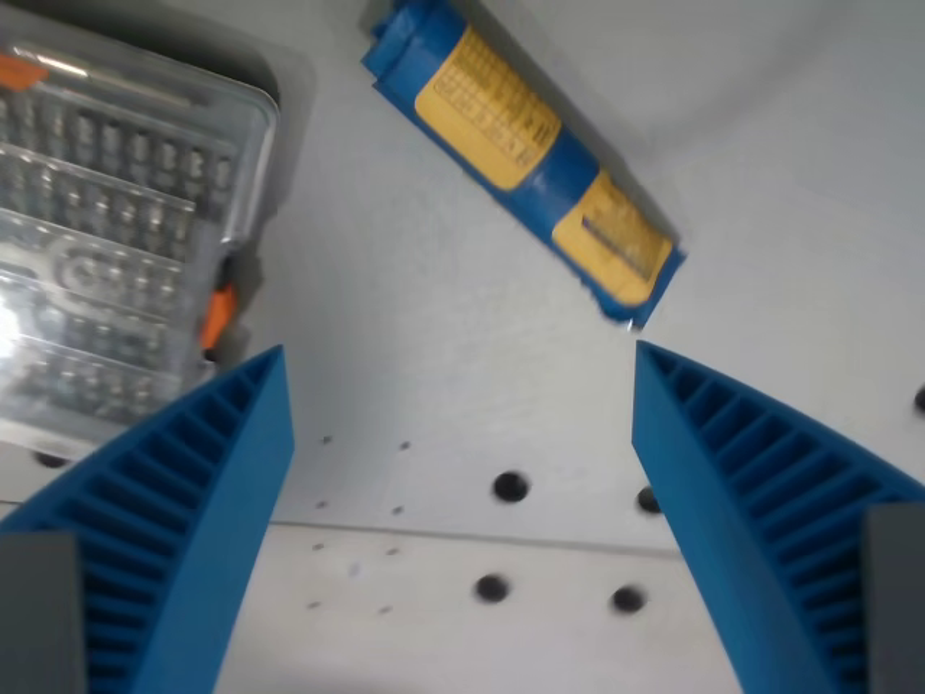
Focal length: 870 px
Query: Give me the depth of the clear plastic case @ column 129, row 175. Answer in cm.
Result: 32.9 centimeters
